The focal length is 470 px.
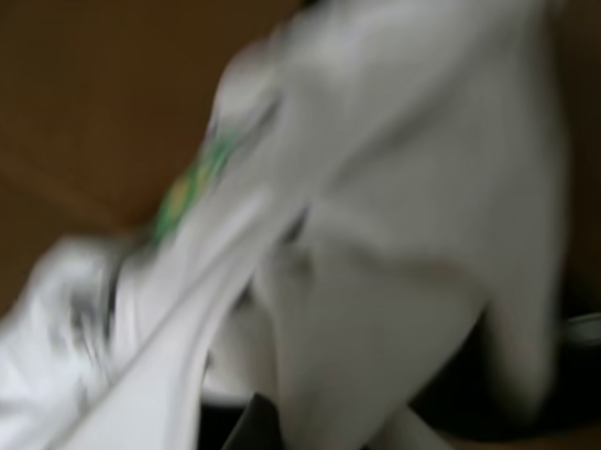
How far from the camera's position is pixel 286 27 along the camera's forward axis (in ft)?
1.047

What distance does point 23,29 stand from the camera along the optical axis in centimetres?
37.9

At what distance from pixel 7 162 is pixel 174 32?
0.521 ft

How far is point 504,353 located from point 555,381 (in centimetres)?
2.6

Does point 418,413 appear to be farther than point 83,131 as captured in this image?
No

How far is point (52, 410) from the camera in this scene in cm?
27.7

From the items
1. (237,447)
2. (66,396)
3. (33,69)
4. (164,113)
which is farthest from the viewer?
(33,69)

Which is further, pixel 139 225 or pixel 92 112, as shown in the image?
pixel 92 112

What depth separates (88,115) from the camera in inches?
13.44

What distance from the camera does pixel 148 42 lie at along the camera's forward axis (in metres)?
0.347

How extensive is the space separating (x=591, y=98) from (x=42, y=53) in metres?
0.389

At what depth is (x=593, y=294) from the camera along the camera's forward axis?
23.9cm

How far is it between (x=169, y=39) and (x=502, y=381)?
0.312 meters

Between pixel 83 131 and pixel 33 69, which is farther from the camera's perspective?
pixel 33 69

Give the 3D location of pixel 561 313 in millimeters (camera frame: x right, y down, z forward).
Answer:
(130, 44, 232)

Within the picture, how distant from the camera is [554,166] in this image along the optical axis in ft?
0.836

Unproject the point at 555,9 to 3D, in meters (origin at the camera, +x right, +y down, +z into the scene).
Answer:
(0.154, -0.131, 0.285)

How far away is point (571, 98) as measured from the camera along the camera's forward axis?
26.8 cm

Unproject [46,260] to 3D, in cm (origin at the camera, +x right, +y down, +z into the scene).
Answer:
(-17.5, 2.4, 31.7)

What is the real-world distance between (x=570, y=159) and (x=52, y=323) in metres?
0.323

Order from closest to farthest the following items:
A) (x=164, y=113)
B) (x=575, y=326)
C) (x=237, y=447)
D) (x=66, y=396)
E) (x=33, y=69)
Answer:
(x=237, y=447), (x=575, y=326), (x=66, y=396), (x=164, y=113), (x=33, y=69)

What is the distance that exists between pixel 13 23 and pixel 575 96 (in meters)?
0.422

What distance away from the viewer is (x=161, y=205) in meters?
0.304
